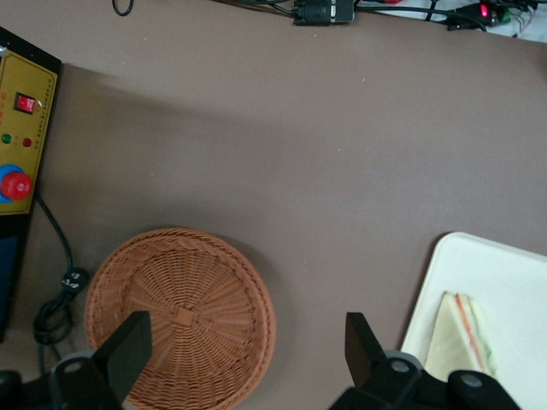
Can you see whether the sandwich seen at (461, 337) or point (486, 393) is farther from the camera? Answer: the sandwich seen at (461, 337)
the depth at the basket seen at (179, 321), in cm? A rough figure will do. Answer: 53 cm
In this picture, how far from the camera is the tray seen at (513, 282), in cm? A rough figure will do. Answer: 50 cm
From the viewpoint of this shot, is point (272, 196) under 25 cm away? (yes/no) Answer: no
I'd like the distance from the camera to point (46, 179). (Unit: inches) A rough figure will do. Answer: 22 in
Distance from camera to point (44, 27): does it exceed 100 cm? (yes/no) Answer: no
